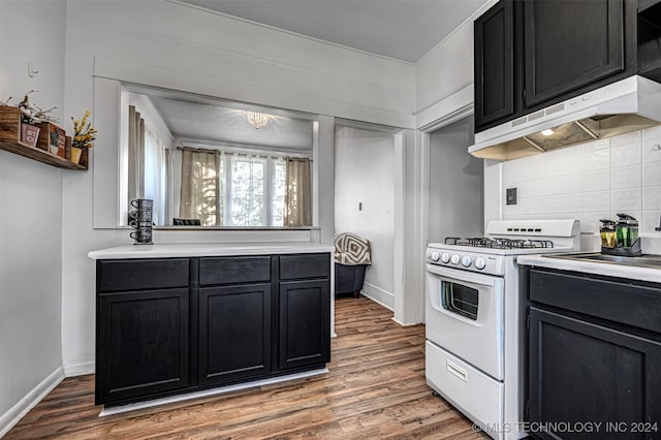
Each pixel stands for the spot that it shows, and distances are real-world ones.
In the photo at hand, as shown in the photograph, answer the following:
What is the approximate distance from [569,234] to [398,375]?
1.40 m

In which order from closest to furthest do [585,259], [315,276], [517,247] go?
[585,259]
[517,247]
[315,276]

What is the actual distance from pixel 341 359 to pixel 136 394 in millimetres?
1348

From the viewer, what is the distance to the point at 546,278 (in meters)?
1.39

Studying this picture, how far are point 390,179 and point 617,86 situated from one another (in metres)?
2.49

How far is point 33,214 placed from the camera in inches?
71.8

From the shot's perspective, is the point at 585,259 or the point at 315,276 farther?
the point at 315,276

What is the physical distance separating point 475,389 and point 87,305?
2541 millimetres

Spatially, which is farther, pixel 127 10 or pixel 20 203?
pixel 127 10

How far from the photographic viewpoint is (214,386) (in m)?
1.90

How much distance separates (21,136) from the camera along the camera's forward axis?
1531mm

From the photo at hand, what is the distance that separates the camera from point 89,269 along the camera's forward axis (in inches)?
86.0

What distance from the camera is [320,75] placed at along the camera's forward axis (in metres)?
2.87

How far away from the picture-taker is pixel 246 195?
8.39ft

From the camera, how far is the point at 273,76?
106 inches

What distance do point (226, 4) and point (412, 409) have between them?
123 inches

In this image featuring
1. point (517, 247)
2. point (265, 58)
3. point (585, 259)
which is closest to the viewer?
point (585, 259)

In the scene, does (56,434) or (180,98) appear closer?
(56,434)

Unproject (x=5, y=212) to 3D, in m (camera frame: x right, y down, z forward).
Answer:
(-1.66, -0.04, 1.59)

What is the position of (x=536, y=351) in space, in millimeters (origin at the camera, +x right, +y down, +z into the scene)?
(947, 605, 1431)

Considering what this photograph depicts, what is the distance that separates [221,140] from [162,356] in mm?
1604

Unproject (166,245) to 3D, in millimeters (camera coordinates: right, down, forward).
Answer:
(-1162, 180, 2209)

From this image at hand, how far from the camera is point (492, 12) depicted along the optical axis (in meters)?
2.04
